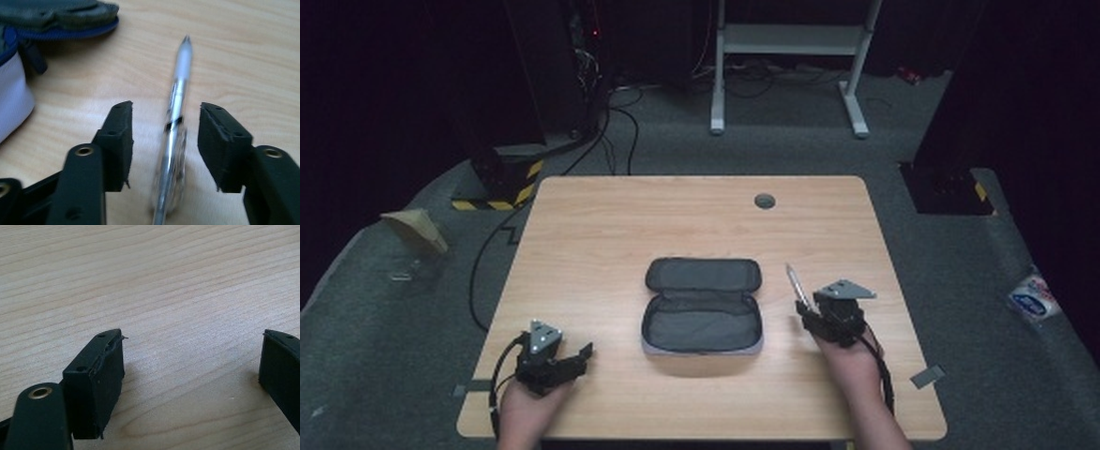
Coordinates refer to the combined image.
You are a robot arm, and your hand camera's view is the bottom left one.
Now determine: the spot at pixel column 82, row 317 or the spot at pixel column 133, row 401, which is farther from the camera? the spot at pixel column 82, row 317
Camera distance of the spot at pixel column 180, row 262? approx. 14.2 centimeters
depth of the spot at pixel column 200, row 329 approx. 11.8 centimeters
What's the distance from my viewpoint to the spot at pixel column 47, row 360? approx. 11.6 centimeters
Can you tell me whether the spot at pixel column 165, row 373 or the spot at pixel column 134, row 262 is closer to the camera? the spot at pixel column 165, row 373
